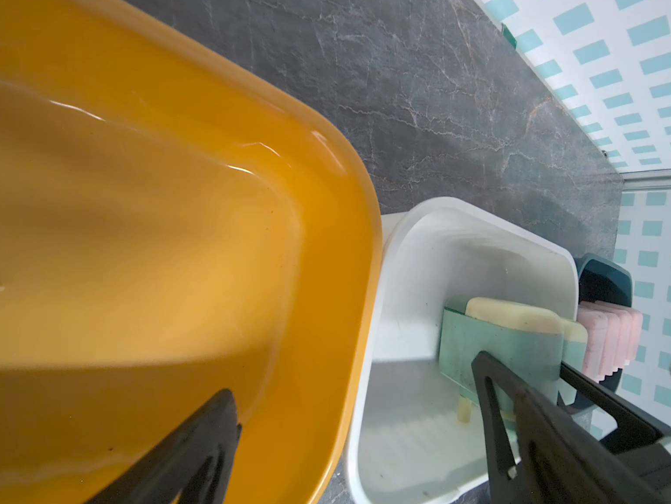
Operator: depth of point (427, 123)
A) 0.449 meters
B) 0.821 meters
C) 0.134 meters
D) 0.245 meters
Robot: D)
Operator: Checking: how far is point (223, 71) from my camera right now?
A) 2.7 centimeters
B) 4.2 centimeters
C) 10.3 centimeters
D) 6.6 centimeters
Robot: C)
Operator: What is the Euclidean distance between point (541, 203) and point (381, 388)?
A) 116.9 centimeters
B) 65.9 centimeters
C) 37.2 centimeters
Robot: C)
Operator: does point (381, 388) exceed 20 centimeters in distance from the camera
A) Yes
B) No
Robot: A)
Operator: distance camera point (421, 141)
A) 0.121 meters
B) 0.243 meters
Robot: B)
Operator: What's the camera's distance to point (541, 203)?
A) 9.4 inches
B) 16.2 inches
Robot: B)
